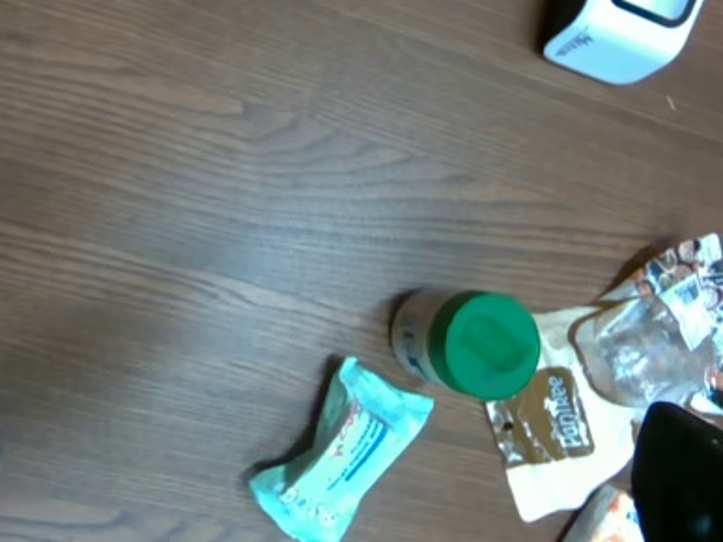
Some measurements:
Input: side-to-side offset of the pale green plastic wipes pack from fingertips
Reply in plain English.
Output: For the pale green plastic wipes pack: 1 cm to the right.
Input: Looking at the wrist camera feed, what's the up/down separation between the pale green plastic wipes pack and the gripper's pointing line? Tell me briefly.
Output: 25 cm down.
